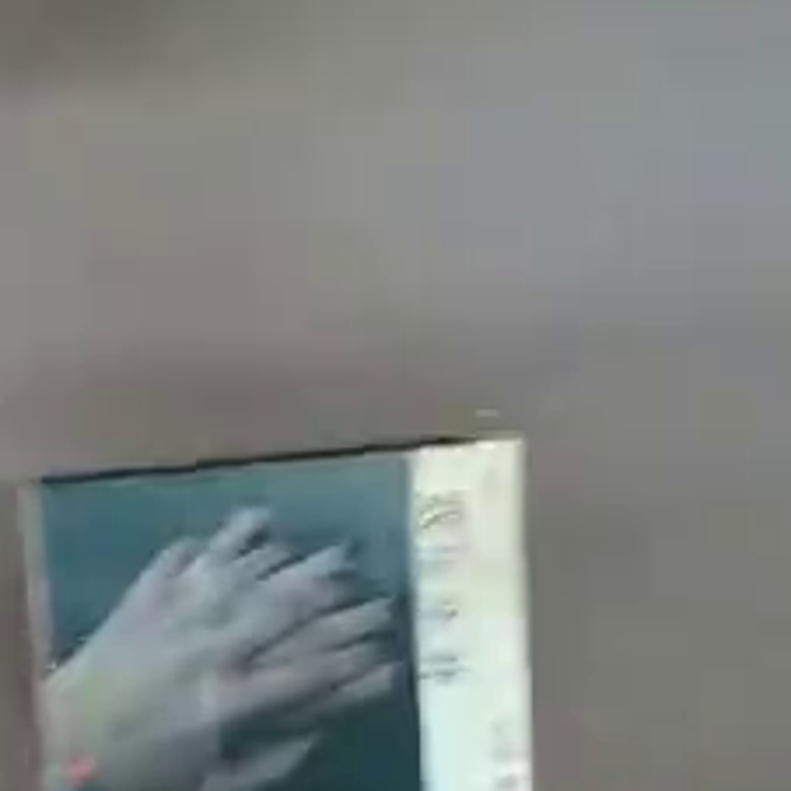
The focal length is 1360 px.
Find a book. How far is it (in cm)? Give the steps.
Pixel: (278, 642)
Opposite edges: (36, 685), (527, 639)
Size in pixels = √((527 - 36)² + (685 - 639)²) = 493 px
True size ≈ 21.3 cm
Distance from the camera = focal length × true size / size in pixels = 1360 × 21.3 / 493 = 58.8 cm
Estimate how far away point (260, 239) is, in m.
0.553
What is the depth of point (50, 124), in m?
0.527
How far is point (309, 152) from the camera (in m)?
0.551
